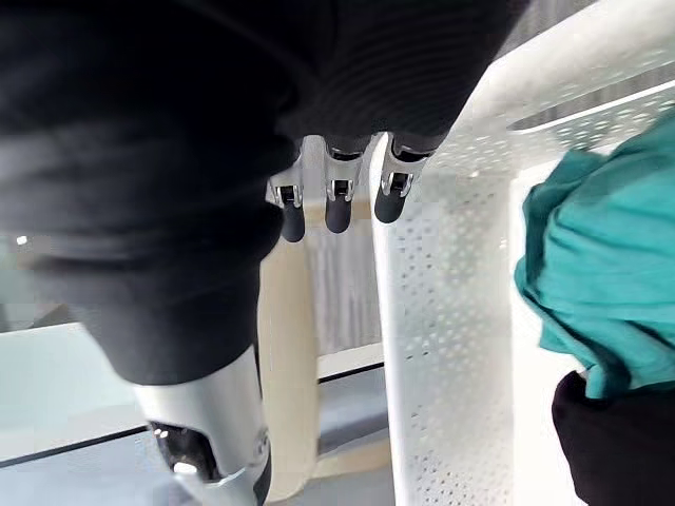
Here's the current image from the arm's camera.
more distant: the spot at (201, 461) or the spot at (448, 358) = the spot at (448, 358)
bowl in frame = no
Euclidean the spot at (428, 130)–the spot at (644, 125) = 19.6 centimetres
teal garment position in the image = (601, 285)
